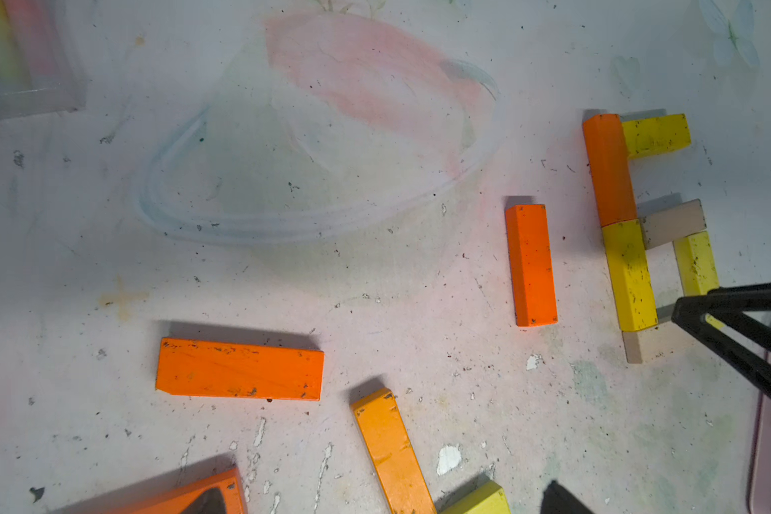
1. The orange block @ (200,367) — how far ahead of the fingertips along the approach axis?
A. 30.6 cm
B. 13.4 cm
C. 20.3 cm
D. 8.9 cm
D
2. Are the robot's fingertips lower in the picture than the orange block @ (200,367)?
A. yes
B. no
A
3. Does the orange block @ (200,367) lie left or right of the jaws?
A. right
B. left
B
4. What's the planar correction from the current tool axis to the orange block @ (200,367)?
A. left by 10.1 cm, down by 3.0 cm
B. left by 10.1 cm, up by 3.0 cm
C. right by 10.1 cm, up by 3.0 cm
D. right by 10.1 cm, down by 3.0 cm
A
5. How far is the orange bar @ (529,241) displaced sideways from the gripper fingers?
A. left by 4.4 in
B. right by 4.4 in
B
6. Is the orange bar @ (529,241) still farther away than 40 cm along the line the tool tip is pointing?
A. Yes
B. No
B
